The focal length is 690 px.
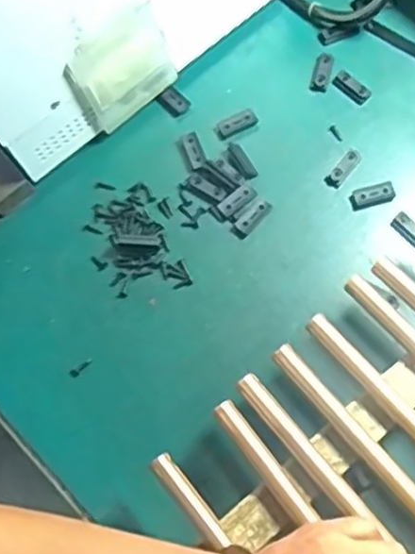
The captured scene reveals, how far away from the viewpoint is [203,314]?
58.7 centimetres

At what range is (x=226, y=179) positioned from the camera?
61.0cm

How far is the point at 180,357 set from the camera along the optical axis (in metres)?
0.58

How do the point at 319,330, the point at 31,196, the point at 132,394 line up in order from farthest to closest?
the point at 31,196 > the point at 132,394 > the point at 319,330

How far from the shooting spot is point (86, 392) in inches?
22.93

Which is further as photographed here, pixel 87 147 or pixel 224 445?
pixel 87 147

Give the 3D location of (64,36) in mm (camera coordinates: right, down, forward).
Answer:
(-101, -172, 503)

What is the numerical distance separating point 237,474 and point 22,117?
32.3cm

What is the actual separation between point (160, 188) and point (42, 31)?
0.18 meters

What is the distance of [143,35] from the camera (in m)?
0.55

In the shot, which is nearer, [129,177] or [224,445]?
[224,445]

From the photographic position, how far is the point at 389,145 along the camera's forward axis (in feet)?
2.00

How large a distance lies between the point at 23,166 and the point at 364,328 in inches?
12.52

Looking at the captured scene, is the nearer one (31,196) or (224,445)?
(224,445)

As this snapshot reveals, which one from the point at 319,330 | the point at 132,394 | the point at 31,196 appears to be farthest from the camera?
the point at 31,196

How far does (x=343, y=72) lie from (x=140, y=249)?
0.814 ft

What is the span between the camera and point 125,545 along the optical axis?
0.41 metres

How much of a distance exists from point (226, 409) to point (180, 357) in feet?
0.31

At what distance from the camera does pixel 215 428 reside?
1.831 feet

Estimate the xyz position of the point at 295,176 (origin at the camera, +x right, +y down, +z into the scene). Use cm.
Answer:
(7.9, -9.0, 61.3)

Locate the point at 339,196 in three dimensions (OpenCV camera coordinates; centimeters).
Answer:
(11.5, -7.0, 60.1)

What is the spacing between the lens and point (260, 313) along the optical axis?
0.58 metres

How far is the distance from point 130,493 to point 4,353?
0.16 meters
